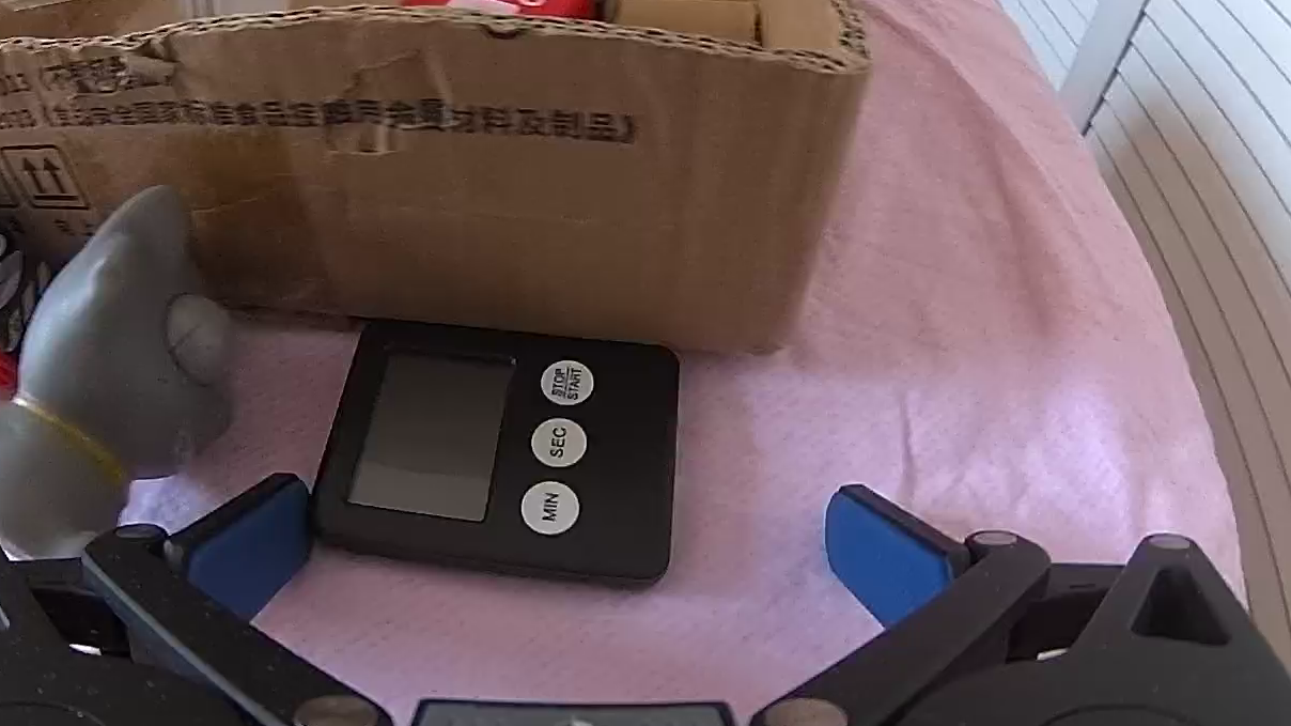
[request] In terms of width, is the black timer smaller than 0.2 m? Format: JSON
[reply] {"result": true}
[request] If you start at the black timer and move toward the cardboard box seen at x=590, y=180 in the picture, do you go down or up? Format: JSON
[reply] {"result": "up"}
